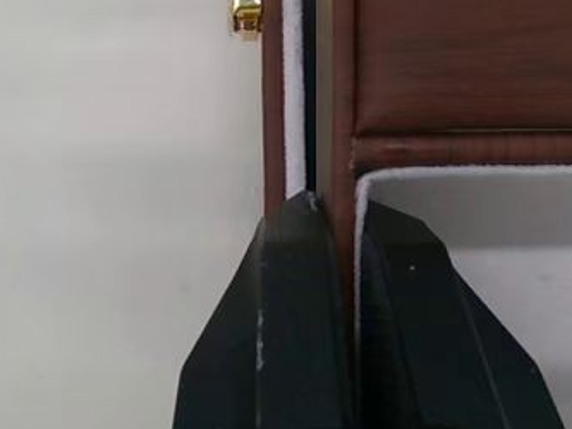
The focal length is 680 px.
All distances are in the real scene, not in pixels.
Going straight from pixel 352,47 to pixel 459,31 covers 0.5 inches.
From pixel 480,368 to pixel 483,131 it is 1.2 inches.
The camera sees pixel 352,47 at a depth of 3.2 inches.
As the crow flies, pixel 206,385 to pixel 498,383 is 1.1 inches.
